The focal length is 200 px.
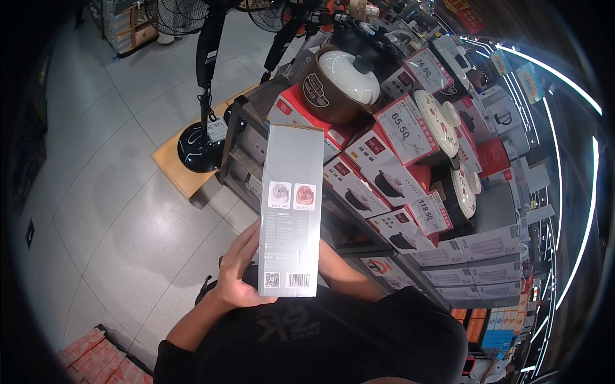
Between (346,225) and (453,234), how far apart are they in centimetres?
59.3

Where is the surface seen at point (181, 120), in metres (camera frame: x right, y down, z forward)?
(-0.989, -0.571, 1.177)

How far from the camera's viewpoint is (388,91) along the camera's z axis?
0.53m

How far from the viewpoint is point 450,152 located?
403 millimetres

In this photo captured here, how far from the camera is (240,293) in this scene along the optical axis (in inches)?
9.67

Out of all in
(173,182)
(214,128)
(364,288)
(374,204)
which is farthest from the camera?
(214,128)

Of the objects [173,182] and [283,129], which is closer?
[283,129]

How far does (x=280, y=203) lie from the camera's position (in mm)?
233

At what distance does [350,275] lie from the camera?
0.40m

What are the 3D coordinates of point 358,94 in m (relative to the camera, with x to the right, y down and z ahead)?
(0.117, -0.254, 0.439)

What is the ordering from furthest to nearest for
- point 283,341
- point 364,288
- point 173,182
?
1. point 173,182
2. point 364,288
3. point 283,341

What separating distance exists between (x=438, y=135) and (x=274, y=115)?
443mm

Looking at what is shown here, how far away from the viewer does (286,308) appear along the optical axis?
0.882 ft

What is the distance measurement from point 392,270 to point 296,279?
93.4 cm

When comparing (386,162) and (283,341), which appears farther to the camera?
(386,162)

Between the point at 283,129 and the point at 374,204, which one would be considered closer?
the point at 283,129

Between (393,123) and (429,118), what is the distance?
0.09 meters

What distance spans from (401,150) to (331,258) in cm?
29.7

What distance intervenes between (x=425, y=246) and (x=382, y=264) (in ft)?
1.46

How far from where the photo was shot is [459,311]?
2.00 m

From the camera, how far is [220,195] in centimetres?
123.7

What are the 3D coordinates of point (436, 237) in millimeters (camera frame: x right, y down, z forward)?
(411, 139, 549)

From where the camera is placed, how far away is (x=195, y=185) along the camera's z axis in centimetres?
99.2
